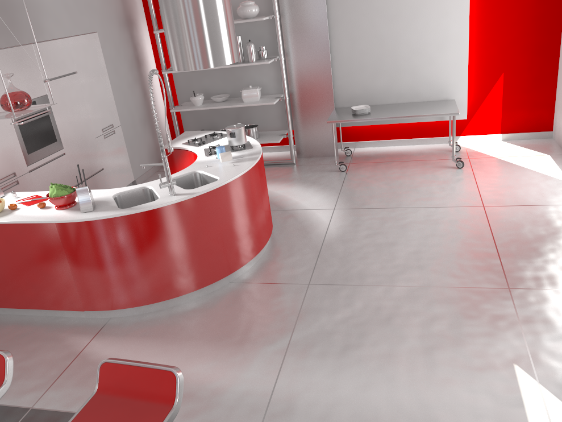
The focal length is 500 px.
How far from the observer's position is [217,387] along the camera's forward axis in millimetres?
3124

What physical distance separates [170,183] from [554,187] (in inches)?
155

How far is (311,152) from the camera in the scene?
7158mm

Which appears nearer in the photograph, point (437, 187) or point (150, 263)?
point (150, 263)

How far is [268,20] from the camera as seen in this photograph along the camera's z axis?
6621mm

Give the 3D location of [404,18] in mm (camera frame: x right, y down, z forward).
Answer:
(1531, -2378, 6232)

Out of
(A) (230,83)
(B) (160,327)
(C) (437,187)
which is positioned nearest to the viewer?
(B) (160,327)

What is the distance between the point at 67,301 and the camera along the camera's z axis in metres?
3.96

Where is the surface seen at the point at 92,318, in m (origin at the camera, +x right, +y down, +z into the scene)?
(-1.51, 0.86, 4.02)

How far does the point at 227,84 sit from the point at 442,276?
4385 millimetres

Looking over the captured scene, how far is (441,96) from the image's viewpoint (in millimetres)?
6507

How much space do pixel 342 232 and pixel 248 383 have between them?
6.93 feet

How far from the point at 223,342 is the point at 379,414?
4.03 feet

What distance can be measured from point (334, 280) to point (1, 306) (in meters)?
2.75

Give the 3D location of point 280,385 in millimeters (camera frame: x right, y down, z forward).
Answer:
(-4, 1065, 3073)

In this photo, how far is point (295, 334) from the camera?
3.52 meters

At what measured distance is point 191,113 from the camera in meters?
7.42

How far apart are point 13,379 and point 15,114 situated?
71.2 inches

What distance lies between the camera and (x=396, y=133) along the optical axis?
23.4 feet

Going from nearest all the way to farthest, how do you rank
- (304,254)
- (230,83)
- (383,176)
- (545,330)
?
(545,330)
(304,254)
(383,176)
(230,83)

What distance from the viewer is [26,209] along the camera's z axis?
3.95 meters

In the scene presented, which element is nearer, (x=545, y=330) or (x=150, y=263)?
(x=545, y=330)

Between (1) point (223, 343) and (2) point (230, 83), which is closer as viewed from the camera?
(1) point (223, 343)
